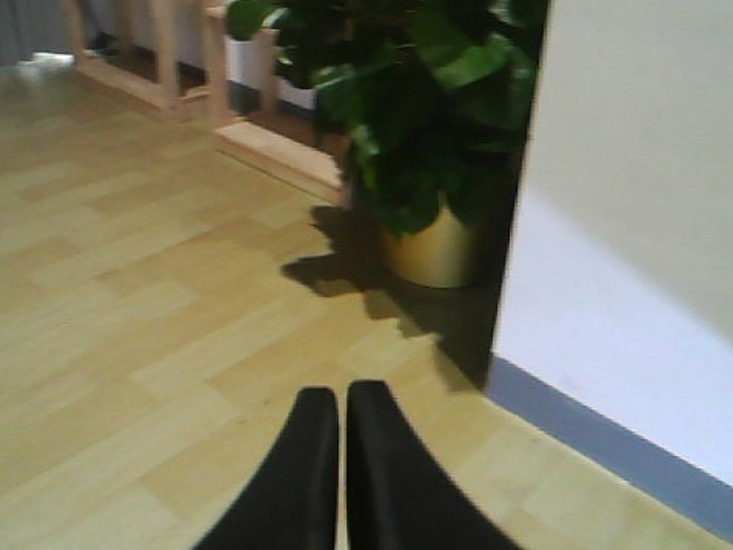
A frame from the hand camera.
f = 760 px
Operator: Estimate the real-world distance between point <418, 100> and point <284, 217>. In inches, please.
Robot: 32.3
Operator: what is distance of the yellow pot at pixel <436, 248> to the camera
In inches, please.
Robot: 60.4
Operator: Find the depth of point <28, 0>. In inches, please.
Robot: 123.0
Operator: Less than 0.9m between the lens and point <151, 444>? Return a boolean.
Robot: false
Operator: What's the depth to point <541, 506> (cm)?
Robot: 113.5
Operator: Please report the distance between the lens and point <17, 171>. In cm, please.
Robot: 236.9
